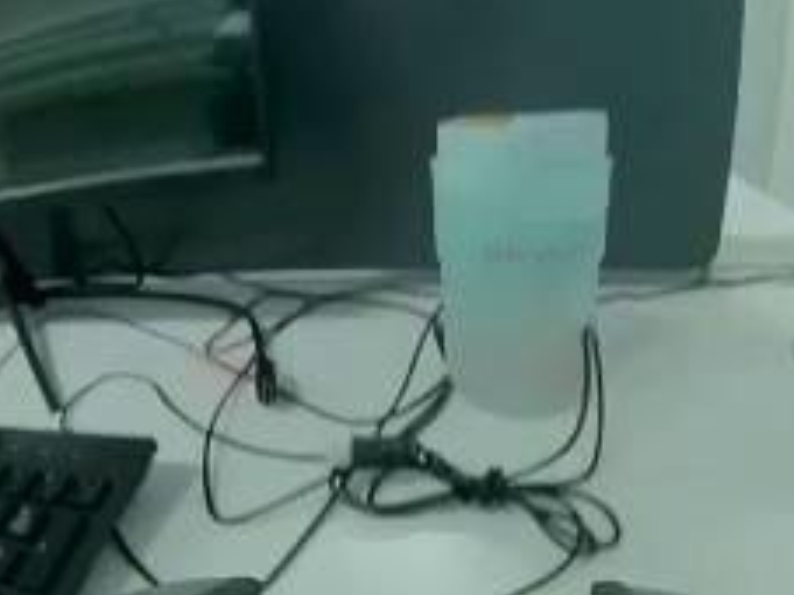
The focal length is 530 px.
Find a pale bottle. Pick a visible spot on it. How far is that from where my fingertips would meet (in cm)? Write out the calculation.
Where the fingertips would meet: at (385, 570), depth ≈ 10.7 cm
Pale bottle: at (515, 264), depth ≈ 22.1 cm
Forward = object depth − fingertip depth = 22.1 − 10.7 = 11.4 cm
Right of the fingertips ≈ 4.8 cm
Down from the fingertips ≈ -7.7 cm
Distance = √(forward² + right² + down²) = √(11.4² + 4.8² + (-7.7)²) = 14.6 cm
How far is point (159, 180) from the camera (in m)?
0.283
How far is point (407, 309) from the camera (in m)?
0.394
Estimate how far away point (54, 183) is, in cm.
29.2
